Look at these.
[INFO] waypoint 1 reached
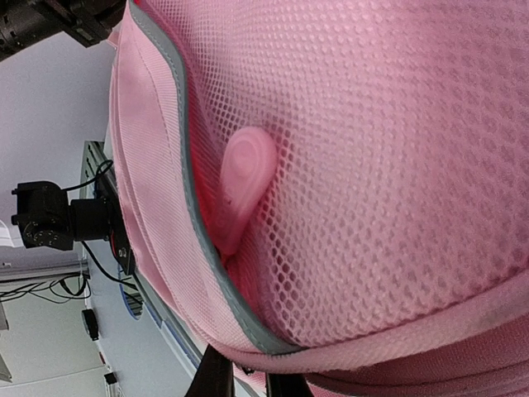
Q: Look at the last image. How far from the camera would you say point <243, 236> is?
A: 0.08m.
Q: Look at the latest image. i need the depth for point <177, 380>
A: 0.29m.
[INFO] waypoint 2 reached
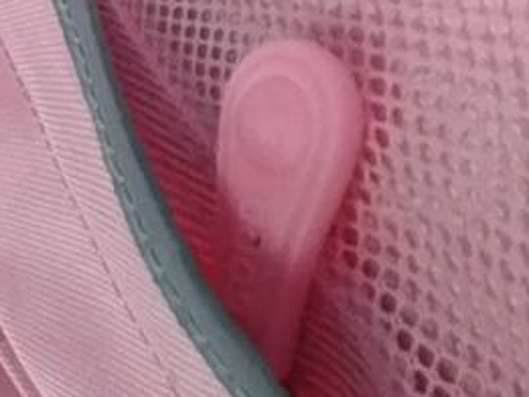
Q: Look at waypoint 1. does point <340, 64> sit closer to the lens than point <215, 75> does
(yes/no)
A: Yes.
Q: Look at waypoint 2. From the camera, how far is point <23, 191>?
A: 0.10m.
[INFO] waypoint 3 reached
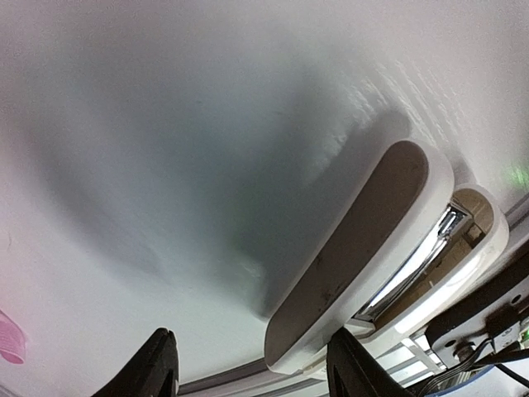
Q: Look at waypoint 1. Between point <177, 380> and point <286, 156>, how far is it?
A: 0.34m.
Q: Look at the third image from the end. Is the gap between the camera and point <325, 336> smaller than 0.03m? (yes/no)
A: No.
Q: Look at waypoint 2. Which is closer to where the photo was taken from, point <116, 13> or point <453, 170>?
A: Point <453, 170>.
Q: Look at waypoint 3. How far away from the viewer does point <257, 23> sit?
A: 0.07m.
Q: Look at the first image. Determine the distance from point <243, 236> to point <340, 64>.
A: 0.05m.
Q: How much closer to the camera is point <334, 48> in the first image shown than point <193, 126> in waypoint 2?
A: 0.02m.
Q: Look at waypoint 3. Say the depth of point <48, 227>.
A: 0.11m.
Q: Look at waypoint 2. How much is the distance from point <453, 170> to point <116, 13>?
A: 0.05m.
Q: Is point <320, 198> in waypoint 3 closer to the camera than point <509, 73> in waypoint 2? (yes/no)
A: No.
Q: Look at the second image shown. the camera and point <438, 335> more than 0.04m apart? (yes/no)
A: Yes.
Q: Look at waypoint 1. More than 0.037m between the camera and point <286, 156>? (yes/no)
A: Yes.
